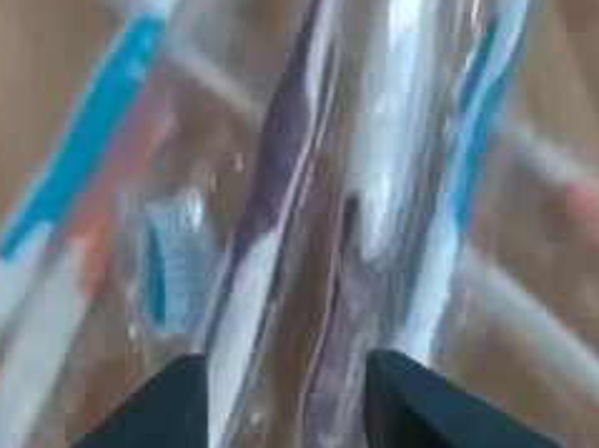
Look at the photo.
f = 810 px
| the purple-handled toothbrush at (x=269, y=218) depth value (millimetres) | 159 |
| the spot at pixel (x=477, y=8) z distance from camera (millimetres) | 165 |
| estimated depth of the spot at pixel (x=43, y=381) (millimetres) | 172 |
